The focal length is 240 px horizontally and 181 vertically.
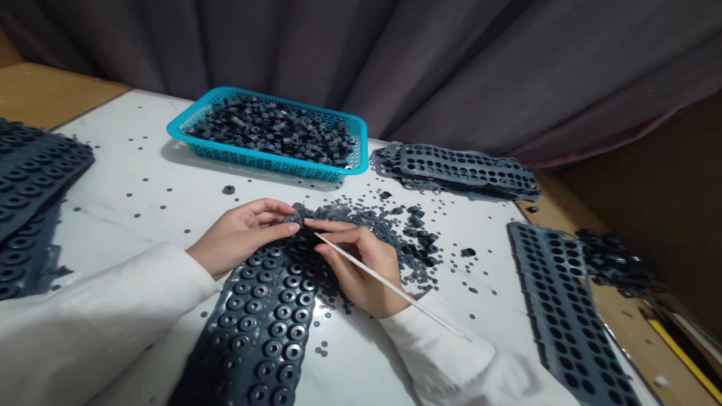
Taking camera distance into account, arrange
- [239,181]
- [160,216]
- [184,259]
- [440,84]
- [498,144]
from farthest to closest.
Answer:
[498,144] > [440,84] > [239,181] > [160,216] > [184,259]

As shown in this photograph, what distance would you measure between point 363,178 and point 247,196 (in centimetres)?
20.1

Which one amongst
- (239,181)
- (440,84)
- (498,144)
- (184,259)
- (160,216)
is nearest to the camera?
(184,259)

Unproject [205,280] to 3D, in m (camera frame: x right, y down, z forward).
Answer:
(-0.128, 0.085, 0.183)

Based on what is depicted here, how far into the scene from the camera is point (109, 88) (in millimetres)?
308

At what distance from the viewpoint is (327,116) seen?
1.389ft

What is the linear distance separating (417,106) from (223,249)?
0.44m

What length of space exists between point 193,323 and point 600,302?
0.52m

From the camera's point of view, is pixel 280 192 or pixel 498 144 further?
pixel 498 144

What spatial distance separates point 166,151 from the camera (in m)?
0.29

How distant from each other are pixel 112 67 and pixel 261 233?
0.50 meters

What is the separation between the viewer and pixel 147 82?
0.34 metres

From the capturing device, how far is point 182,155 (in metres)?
0.30

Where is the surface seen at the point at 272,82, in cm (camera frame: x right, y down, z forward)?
(-15.6, -28.6, 37.1)

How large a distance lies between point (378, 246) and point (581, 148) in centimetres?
57.1

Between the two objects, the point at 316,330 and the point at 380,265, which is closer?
the point at 380,265

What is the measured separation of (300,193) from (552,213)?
0.49m

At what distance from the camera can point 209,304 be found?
0.22 m

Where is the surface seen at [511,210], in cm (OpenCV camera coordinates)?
(27.4, 1.4, 51.3)

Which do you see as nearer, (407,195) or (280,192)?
(280,192)

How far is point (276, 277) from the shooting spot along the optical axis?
25.2 centimetres

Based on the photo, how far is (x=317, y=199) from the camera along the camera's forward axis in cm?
34.8

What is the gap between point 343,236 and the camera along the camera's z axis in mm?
222
